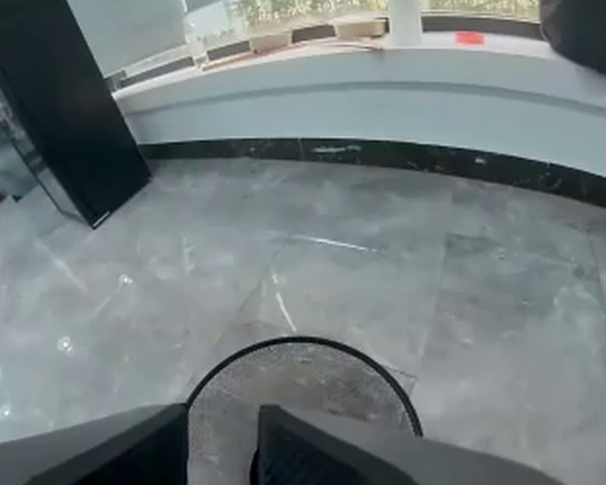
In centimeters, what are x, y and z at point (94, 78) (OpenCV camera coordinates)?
(-81.9, -71.0, 93.9)

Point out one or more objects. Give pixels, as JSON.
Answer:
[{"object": "bin", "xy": [297, 380]}]

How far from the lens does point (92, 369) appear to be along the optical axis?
579 millimetres

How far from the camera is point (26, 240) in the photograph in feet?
3.717

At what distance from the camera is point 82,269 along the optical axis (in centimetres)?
87.9

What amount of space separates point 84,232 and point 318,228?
1.015m

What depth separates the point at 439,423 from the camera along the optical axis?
18.21 inches

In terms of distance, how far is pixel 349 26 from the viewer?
92.3 centimetres

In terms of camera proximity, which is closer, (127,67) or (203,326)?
(203,326)

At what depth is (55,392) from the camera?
0.527 metres

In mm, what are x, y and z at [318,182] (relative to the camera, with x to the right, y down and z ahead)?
(58, -211, 1044)

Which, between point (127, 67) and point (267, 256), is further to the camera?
point (127, 67)

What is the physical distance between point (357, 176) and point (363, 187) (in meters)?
0.075

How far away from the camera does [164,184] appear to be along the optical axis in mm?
1249

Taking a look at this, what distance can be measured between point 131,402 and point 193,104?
116.3 centimetres

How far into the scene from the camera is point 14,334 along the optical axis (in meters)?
0.675

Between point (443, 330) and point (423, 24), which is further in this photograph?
point (423, 24)

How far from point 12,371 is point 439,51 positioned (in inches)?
60.80
